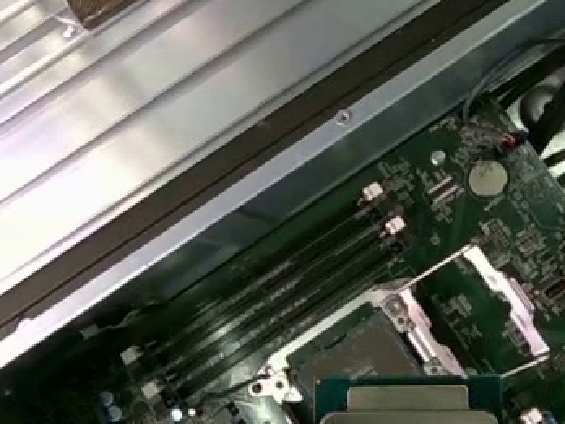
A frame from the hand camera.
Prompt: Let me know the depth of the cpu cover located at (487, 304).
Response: around 325 mm

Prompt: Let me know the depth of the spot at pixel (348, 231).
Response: around 337 mm

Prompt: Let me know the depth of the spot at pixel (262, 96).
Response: around 375 mm

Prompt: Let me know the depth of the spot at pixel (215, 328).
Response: around 345 mm

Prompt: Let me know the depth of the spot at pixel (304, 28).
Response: around 373 mm

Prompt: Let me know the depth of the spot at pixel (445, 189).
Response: around 333 mm

